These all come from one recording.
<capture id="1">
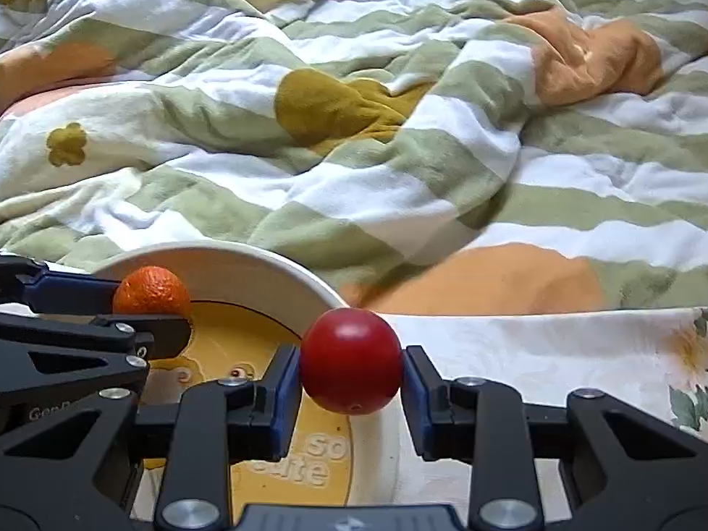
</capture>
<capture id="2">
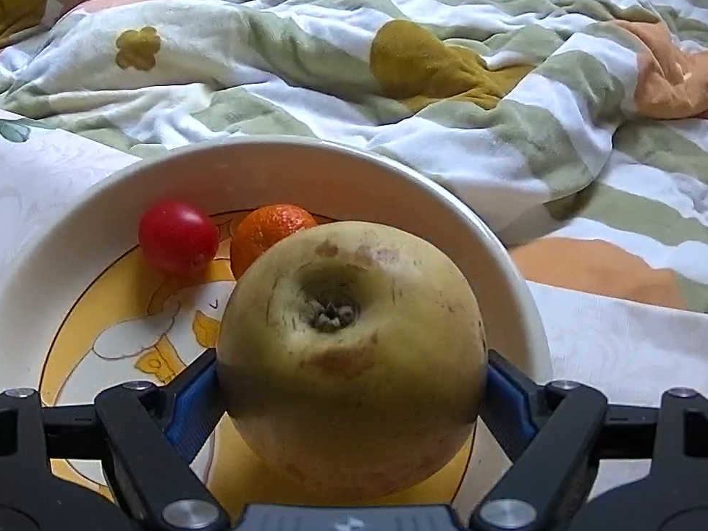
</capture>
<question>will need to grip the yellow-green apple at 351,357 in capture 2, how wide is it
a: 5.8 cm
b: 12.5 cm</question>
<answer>a</answer>
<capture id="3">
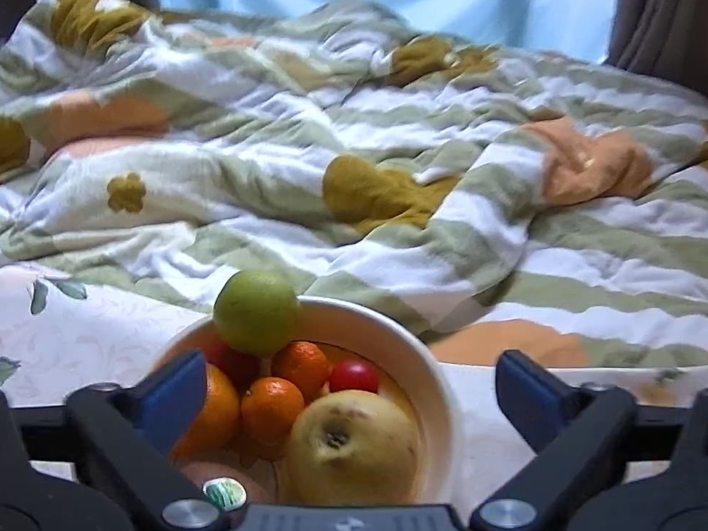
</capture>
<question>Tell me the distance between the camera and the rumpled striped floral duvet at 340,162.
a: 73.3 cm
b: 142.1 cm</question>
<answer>a</answer>
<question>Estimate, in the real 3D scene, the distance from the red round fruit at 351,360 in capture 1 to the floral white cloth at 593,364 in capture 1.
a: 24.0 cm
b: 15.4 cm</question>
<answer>b</answer>
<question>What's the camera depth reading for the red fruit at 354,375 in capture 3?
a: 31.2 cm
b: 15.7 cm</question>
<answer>a</answer>
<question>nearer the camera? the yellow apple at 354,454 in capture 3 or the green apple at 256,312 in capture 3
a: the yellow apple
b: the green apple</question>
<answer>a</answer>
